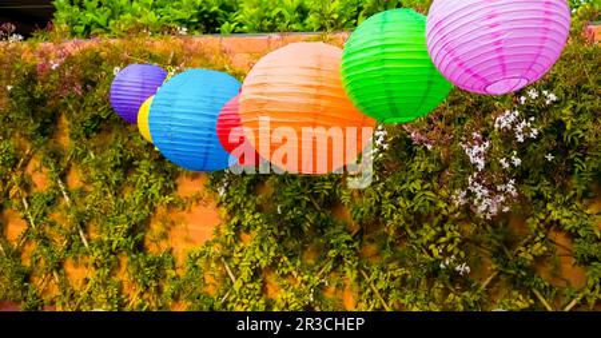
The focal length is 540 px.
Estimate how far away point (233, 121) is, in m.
2.373
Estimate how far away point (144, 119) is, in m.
2.947
